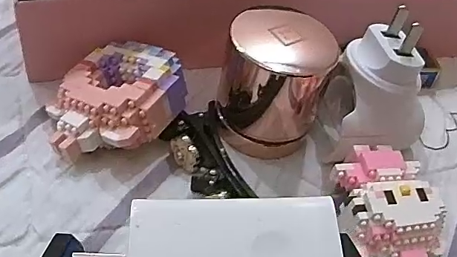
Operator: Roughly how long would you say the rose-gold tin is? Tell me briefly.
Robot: 0.065 m, roughly.
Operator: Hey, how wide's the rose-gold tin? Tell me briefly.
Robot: Maybe 0.041 m.
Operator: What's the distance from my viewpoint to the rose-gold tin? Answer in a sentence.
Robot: The camera is 0.172 m from the rose-gold tin.
